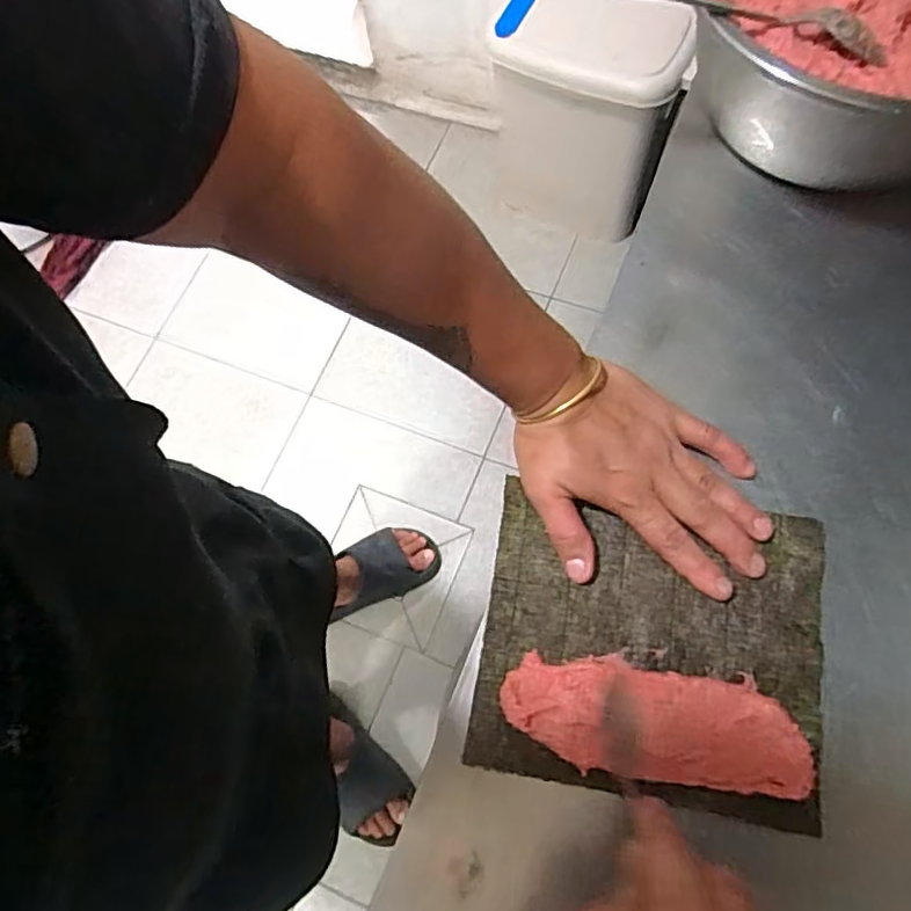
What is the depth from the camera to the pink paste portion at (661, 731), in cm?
39.3
